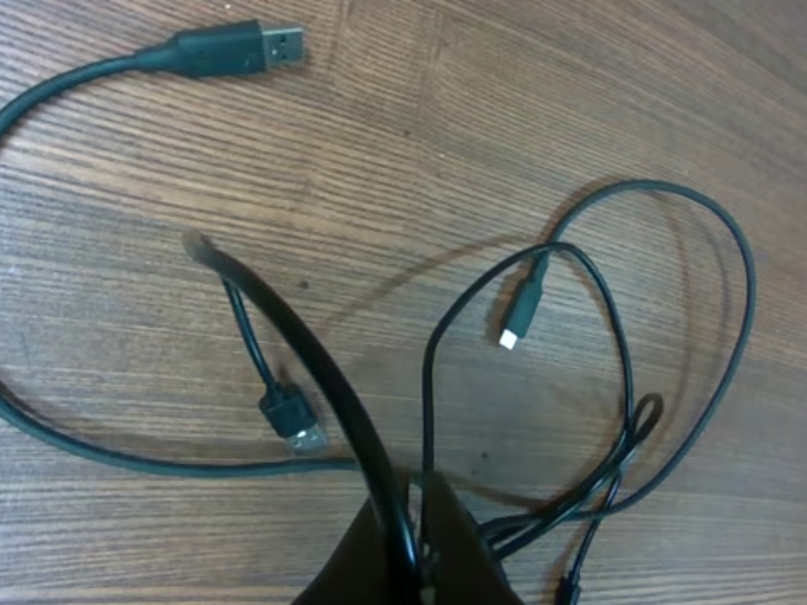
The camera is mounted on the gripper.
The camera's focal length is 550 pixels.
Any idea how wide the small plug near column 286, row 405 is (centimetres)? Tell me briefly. 1.4 centimeters, roughly.
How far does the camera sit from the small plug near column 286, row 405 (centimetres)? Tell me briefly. About 18.7 centimeters from the camera.
